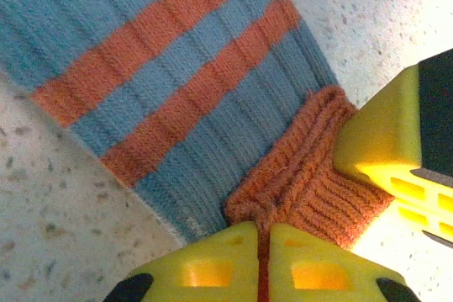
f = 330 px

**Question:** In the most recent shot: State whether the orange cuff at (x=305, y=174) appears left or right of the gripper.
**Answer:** right

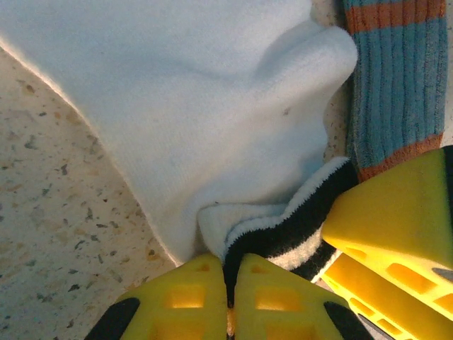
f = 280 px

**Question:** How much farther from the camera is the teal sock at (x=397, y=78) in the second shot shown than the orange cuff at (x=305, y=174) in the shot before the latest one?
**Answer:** 0.028m

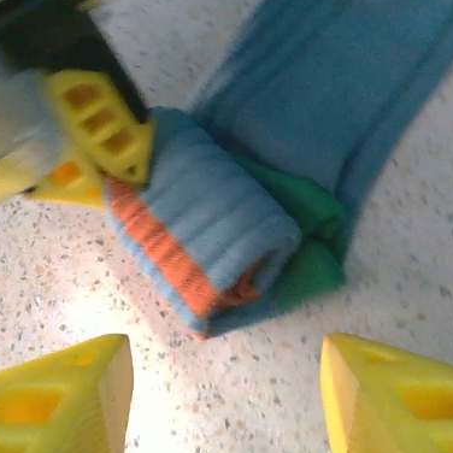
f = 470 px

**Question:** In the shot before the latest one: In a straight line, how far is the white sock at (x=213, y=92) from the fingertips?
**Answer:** about 0.059m

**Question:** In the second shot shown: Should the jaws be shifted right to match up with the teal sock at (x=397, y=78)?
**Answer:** yes

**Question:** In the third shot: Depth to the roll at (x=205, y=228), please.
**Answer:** about 0.151m

